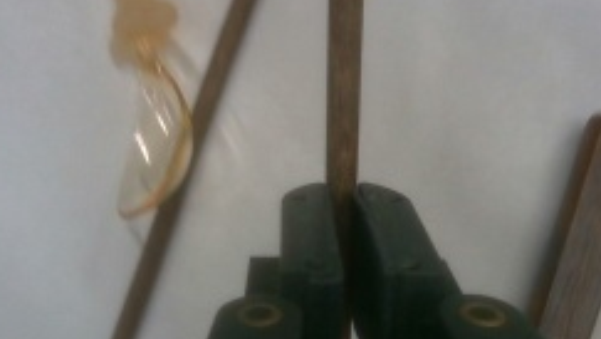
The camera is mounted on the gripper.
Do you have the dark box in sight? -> no
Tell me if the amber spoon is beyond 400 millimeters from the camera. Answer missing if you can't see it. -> no
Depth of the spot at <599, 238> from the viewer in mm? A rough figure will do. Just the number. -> 129
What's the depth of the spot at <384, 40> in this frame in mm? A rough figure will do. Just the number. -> 153
